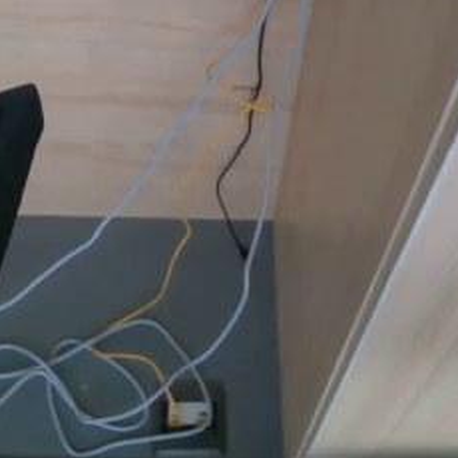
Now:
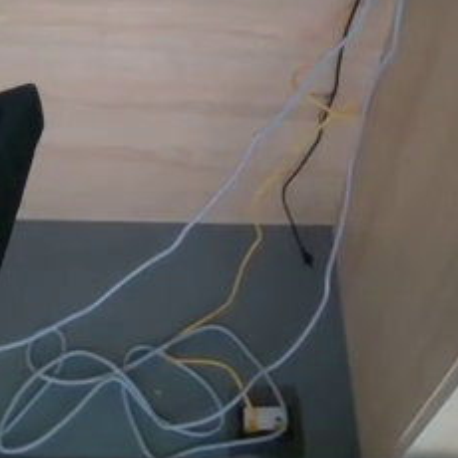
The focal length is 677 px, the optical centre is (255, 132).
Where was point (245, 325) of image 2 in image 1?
[174, 319]
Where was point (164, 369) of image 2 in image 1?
[91, 363]
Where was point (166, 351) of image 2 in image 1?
[94, 345]
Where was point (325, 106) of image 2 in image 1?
[247, 99]
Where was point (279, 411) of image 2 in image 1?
[204, 405]
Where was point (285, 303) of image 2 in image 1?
[218, 297]
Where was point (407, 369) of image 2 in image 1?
[313, 362]
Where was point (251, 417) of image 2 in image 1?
[175, 411]
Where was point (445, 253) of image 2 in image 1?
[338, 245]
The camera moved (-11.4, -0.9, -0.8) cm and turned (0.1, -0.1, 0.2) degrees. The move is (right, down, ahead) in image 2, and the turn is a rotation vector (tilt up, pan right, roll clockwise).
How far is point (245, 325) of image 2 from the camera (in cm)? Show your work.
In image 1: (174, 319)
Lens distortion: small
Corrected for the turn = (174, 319) rotated by (-0.1, 0.1, -0.2) degrees = (176, 321)
Parallax in x = 176 - 245 = -69 px
Pixels from centre = 176 - 255 = -79 px
Depth = (focal length * move right - pixels from centre * move ahead) / parallax = (677 * (-11.4) - (-79) * (-0.8)) / (-69) = (-7717.8 - 63.2) / (-69) = -7781 / (-69) = 112.8 cm
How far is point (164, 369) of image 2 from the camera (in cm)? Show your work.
In image 1: (91, 363)
Lens distortion: small
Corrected for the turn = (91, 363) rotated by (-0.1, 0.1, -0.2) degrees = (93, 365)
Parallax in x = 93 - 164 = -71 px
Pixels from centre = 93 - 255 = -162 px
Depth = (focal length * move right - pixels from centre * move ahead) / parallax = (677 * (-11.4) - (-162) * (-0.8)) / (-71) = (-7717.8 - 129.6) / (-71) = -7847.4 / (-71) = 110.5 cm
